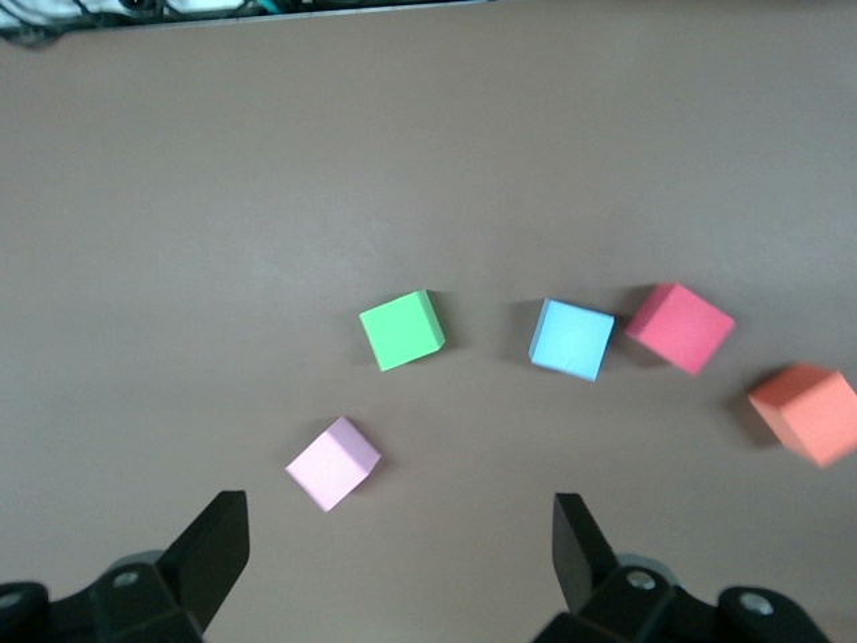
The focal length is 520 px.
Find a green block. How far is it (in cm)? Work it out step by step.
Location: (403, 328)
Endpoints: (369, 343), (436, 317)
Size in pixels = sqrt((436 - 369)^2 + (343 - 317)^2) = 72 px
Actual size: about 6.9 cm
Distance from the camera = focal length * actual size / size in pixels = 520 * 6.9 / 72 = 49.8 cm
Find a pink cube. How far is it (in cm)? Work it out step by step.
Location: (340, 458)
Endpoints: (306, 490), (363, 437)
Size in pixels = sqrt((363 - 306)^2 + (490 - 437)^2) = 78 px
Actual size: about 7.8 cm
Distance from the camera = focal length * actual size / size in pixels = 520 * 7.8 / 78 = 52.0 cm
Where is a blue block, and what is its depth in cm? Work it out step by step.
Location: (572, 334)
Endpoints: (536, 330), (604, 349)
Size in pixels = sqrt((604 - 536)^2 + (349 - 330)^2) = 71 px
Actual size: about 6.4 cm
Distance from the camera = focal length * actual size / size in pixels = 520 * 6.4 / 71 = 46.9 cm
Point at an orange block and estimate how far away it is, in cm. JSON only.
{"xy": [808, 402], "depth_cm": 45.6}
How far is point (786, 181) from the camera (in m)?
0.497
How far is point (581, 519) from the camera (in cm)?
13.2
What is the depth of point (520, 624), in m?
0.571
